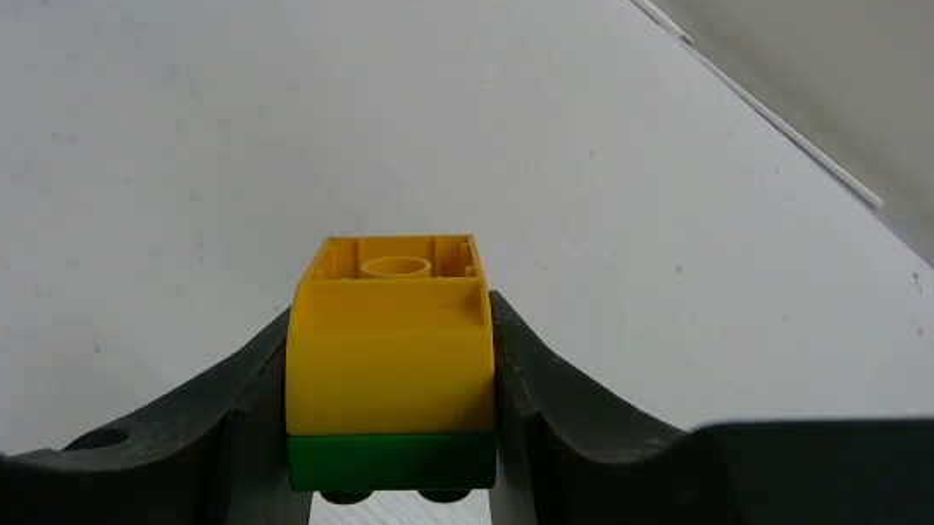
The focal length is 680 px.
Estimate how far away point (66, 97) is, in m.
0.358
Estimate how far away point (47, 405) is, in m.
0.299
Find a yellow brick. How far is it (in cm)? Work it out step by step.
Position in the image: (390, 345)
Endpoints: (288, 337), (489, 333)
Apparent span = √((489 - 288)² + (337 - 333)²) = 201 px
Real span ≈ 3.1 cm
Depth = focal length · real span / apparent span = 680 · 3.1 / 201 = 10.5 cm
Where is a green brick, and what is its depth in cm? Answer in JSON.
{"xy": [390, 460], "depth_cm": 10.4}
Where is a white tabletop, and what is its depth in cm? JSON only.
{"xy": [131, 147], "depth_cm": 35.8}
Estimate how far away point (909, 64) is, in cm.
46.3
